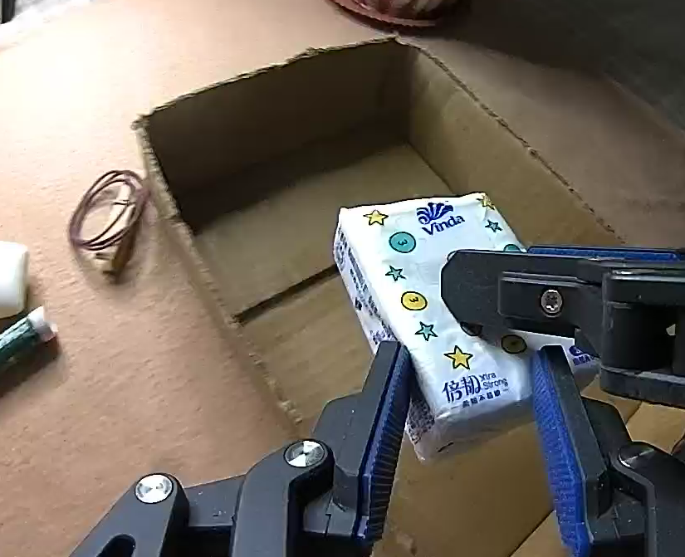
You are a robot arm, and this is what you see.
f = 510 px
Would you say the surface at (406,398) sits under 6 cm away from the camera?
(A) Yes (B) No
(B) No

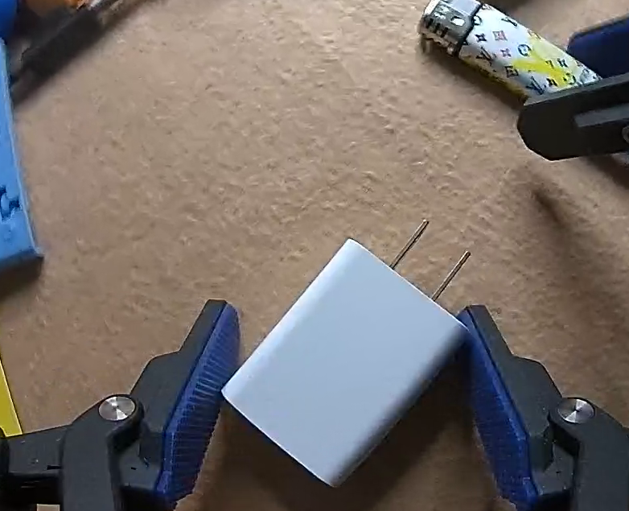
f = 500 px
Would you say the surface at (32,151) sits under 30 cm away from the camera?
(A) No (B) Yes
(B) Yes

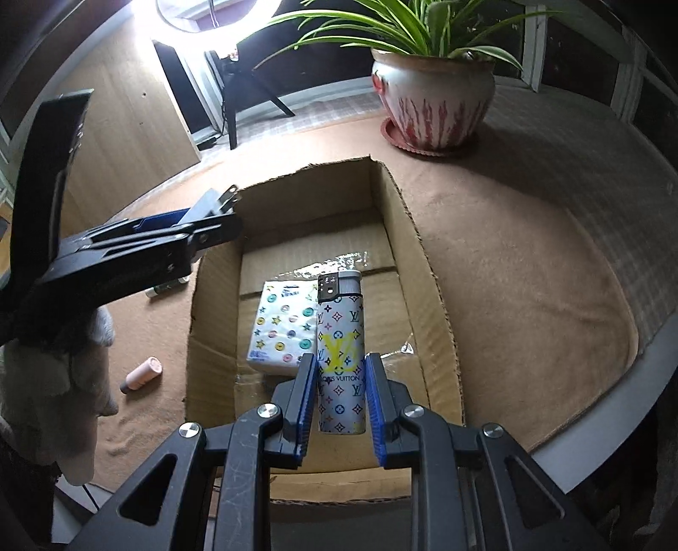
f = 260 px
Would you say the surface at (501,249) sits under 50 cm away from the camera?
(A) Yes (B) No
(A) Yes

